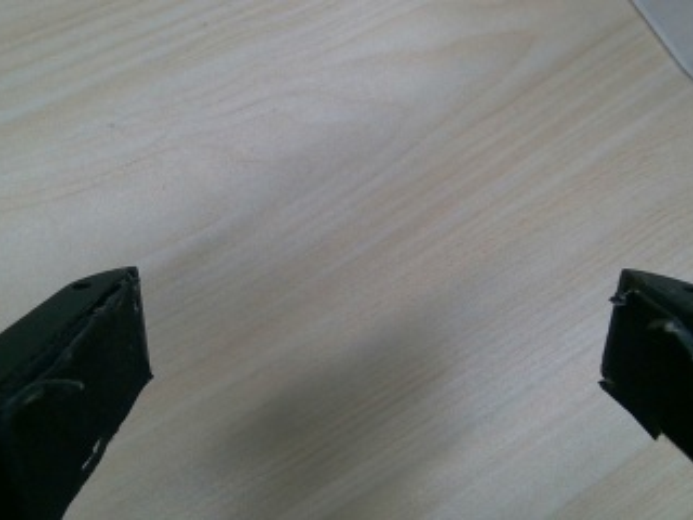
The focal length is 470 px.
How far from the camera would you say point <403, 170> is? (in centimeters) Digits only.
15.5

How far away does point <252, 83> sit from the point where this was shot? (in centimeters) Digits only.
15.6

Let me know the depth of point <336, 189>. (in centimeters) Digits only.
15.1

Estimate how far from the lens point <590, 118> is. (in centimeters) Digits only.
16.7

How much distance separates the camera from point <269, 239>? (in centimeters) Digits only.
14.5

